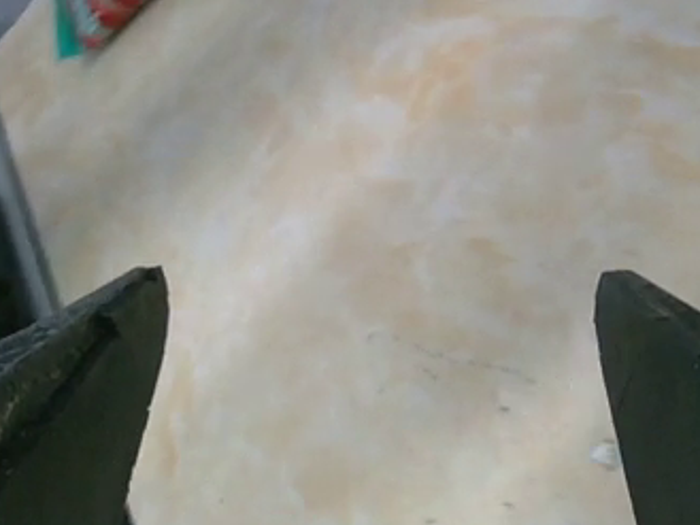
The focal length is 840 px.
What's farther from the viewpoint: the point at <41, 383> or the point at <362, 417>? Of the point at <41, 383> and the point at <362, 417>, the more distant from the viewpoint is the point at <362, 417>.
What's farther from the viewpoint: the point at <43, 256> or the point at <645, 373>? Of the point at <43, 256> and the point at <645, 373>, the more distant from the viewpoint is the point at <43, 256>.
What's farther from the viewpoint: the point at <394, 489> or the point at <73, 190>? Of the point at <394, 489> and the point at <73, 190>, the more distant from the viewpoint is the point at <73, 190>.
Measure how far the point at <645, 373> and the point at <288, 498> are from each other. No need to be exact. The distance of the point at <645, 373> from the point at <288, 498> is about 8 inches.
Please report the distance between the lens and the point at <288, 498>. No need to be exact. From the viewpoint of this photo, the point at <288, 498> is 12 inches away.
Straight-line distance, the point at <43, 256> to the point at <394, 489>? No need to be exact. The 3D distance between the point at <43, 256> and the point at <394, 489> comes to 11 inches.
